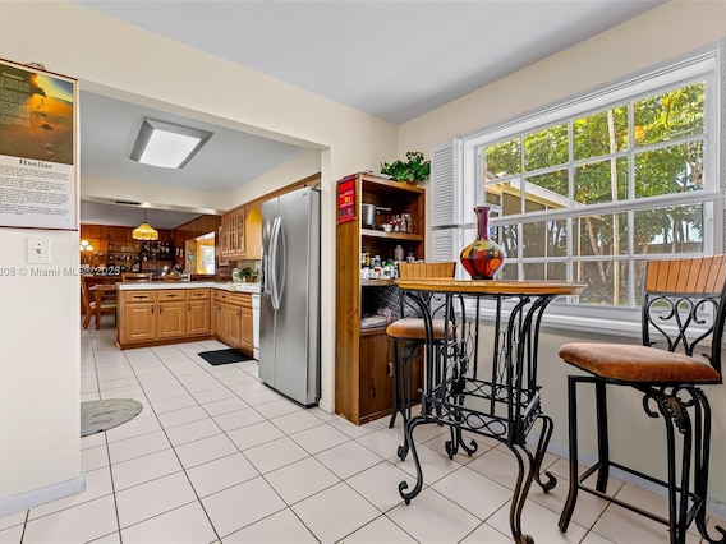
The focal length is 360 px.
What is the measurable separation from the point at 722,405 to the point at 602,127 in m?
1.66

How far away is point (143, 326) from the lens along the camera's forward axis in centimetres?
501

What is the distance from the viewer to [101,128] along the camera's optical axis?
351cm

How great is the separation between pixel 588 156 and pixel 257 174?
4109 millimetres

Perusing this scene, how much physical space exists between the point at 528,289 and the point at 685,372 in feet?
2.07

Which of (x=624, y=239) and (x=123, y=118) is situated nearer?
(x=624, y=239)

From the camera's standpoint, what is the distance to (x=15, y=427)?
1.72 m

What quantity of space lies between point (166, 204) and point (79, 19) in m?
4.06

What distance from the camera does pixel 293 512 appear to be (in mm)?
1712

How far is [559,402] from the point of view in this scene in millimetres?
2251

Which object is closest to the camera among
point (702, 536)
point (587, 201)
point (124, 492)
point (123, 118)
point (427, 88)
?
point (702, 536)

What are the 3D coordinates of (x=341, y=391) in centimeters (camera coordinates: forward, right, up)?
(284, -17, -95)

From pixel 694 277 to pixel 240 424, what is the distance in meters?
2.84

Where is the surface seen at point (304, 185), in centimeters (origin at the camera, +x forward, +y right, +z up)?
(410, -67, 99)

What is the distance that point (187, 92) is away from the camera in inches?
89.3

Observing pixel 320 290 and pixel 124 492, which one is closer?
pixel 124 492

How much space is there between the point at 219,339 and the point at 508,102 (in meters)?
4.97

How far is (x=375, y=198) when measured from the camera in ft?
10.7

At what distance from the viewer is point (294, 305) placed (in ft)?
10.2

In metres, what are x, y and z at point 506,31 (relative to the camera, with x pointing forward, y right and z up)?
(2.12, 0.86, 1.43)

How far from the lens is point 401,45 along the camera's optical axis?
2.26m

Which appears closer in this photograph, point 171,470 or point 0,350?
point 0,350

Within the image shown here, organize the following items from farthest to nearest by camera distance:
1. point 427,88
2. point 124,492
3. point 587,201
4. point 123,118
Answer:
point 123,118, point 427,88, point 587,201, point 124,492
